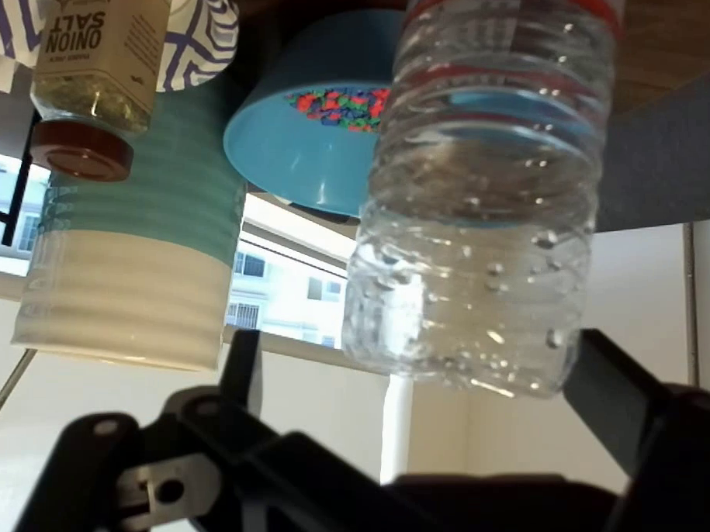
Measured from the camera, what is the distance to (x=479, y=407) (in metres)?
1.354

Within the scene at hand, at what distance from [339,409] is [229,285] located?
0.919 m

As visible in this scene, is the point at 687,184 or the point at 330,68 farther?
the point at 687,184

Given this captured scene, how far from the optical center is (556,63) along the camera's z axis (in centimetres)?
15.2

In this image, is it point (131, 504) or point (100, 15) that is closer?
point (131, 504)

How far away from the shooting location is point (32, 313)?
0.963 feet

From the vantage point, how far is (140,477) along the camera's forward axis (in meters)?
0.106

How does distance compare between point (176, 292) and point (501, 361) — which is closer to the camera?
point (501, 361)

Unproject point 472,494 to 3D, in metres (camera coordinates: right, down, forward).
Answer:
(0.019, 0.037, 0.093)

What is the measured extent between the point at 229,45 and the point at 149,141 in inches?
3.01

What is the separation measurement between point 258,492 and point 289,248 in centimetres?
115.9

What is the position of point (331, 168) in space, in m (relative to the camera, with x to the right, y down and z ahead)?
(-0.016, -0.064, 0.376)

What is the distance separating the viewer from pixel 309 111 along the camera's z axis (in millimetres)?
351

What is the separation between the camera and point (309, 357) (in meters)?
1.172

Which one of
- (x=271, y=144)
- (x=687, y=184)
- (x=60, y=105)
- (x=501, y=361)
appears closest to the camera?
(x=501, y=361)

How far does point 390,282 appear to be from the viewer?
156 millimetres

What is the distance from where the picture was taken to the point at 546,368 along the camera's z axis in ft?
0.482

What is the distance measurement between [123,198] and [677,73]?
29.8 centimetres

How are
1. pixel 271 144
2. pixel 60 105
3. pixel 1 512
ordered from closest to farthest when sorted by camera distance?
pixel 60 105 < pixel 271 144 < pixel 1 512

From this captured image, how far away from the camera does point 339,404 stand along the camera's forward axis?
1220 millimetres

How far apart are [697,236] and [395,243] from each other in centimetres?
119.0

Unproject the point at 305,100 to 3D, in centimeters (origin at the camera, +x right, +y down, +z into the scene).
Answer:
(-3.0, -9.8, 33.6)

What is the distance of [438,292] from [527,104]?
0.054 m
